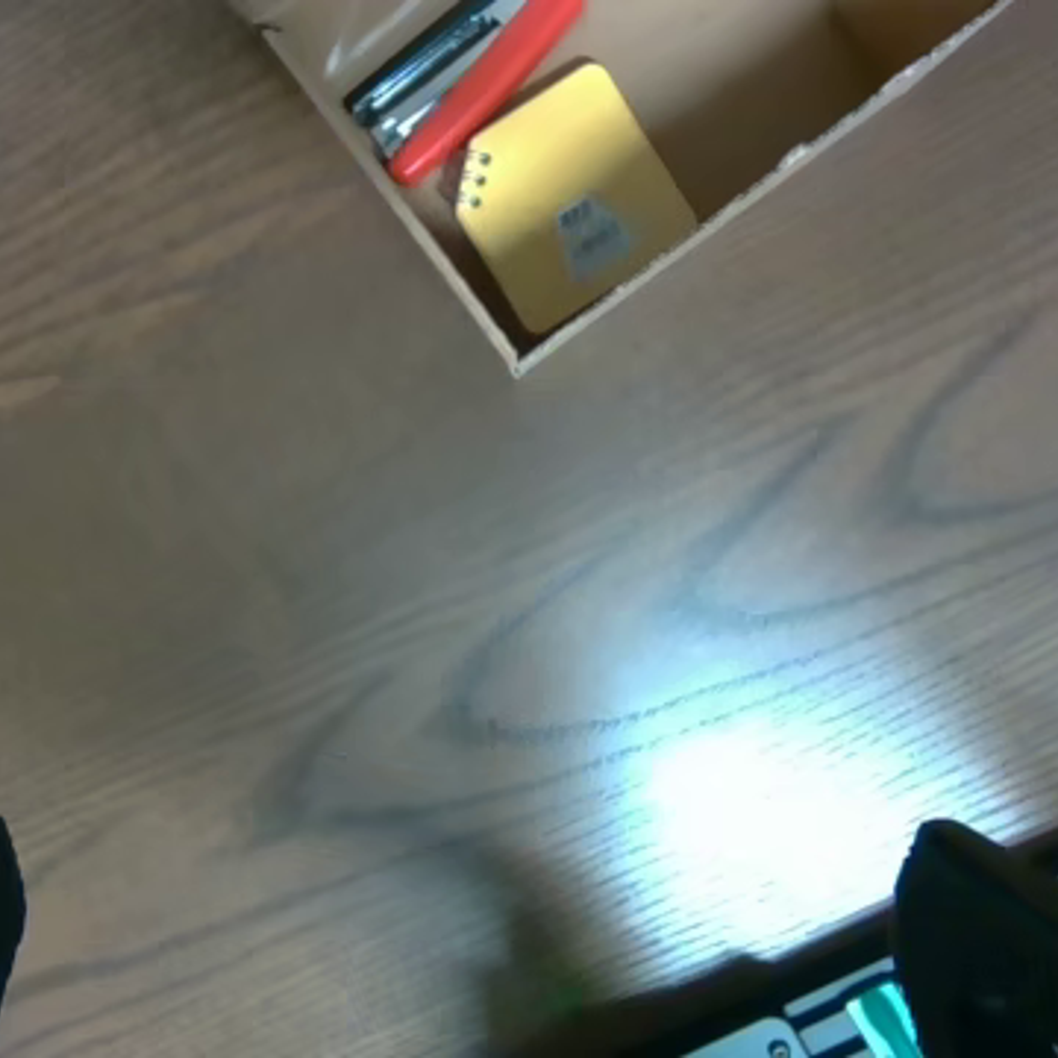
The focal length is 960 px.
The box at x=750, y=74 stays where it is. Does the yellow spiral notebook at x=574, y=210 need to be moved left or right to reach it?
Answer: Right
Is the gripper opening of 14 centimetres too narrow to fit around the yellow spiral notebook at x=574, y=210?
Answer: No
